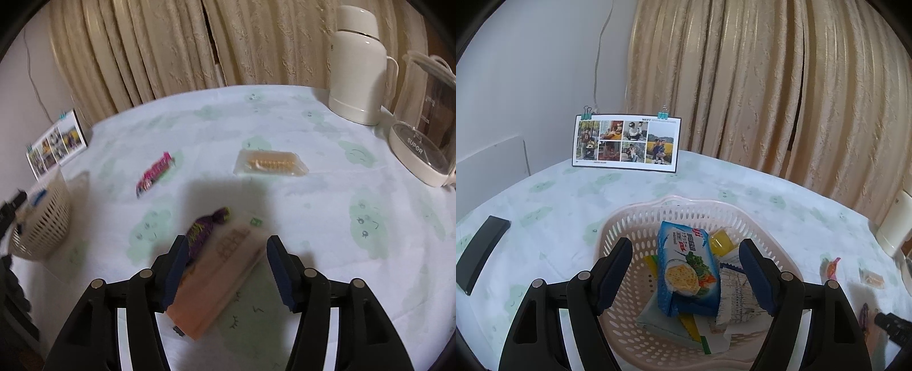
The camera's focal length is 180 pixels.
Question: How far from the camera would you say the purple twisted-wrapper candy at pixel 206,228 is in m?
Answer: 0.150 m

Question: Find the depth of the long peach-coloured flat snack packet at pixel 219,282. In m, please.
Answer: 0.117 m

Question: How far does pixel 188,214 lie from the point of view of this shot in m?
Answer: 0.175 m

